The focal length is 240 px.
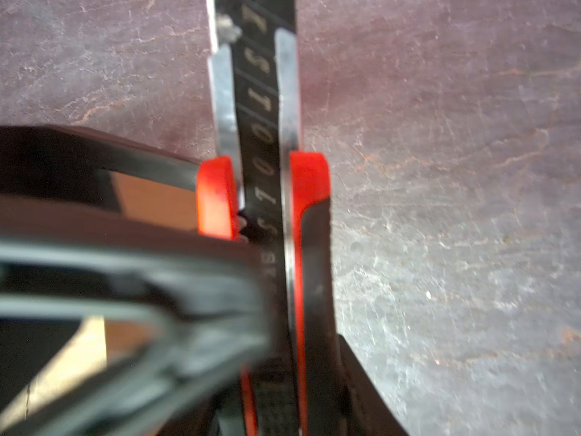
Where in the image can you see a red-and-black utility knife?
[309,177]

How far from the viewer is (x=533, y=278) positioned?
0.270 meters

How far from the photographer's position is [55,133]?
0.252 ft

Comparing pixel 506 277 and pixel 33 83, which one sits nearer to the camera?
pixel 506 277

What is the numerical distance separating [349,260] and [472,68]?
0.258m

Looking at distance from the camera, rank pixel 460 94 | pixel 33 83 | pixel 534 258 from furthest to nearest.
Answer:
pixel 33 83
pixel 460 94
pixel 534 258

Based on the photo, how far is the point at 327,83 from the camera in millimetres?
324

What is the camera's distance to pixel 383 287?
0.290 m

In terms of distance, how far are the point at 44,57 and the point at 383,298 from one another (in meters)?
0.659

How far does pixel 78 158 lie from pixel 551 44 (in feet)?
1.485

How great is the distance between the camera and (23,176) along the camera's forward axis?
0.072m

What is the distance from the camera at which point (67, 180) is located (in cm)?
8.0

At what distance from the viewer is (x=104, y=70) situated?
38.2 centimetres

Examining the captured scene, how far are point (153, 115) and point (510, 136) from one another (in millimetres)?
464

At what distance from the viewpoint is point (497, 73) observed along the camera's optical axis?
29.4 centimetres

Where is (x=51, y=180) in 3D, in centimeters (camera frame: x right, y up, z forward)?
(-8.3, 1.2, 8.0)

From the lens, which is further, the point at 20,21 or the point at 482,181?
the point at 20,21

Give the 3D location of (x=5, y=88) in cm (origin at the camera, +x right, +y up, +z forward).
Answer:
(-52.0, 22.2, 41.2)
